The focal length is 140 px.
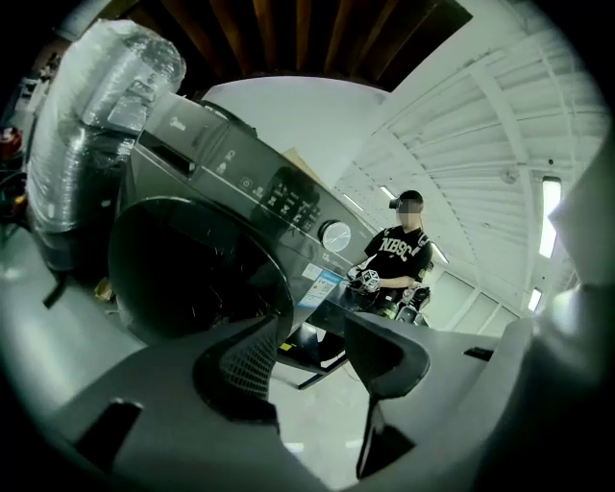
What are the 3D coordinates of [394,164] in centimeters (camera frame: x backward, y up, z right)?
(-247.9, 162.1, 174.4)

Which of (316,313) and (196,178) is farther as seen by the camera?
(316,313)

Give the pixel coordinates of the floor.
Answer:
(327, 423)

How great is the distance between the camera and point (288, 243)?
283 millimetres

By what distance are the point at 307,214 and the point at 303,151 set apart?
4.354 feet

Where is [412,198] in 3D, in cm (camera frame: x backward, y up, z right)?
(-87.2, 32.6, 73.5)

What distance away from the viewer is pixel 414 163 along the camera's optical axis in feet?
6.713

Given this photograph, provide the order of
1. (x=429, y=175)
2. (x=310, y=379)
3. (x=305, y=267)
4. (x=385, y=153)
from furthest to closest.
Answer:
(x=385, y=153) > (x=429, y=175) > (x=310, y=379) > (x=305, y=267)

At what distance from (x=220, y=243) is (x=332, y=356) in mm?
1124

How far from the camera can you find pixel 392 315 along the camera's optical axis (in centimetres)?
83.3

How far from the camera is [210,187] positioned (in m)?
0.216

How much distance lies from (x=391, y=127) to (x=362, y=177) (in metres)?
2.111

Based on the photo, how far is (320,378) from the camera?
2.605ft

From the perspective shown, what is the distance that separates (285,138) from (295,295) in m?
1.447

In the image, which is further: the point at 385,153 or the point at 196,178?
the point at 385,153

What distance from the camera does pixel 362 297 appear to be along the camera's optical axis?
868mm

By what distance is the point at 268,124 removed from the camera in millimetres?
1135

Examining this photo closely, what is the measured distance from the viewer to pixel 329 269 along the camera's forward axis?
33.2 centimetres
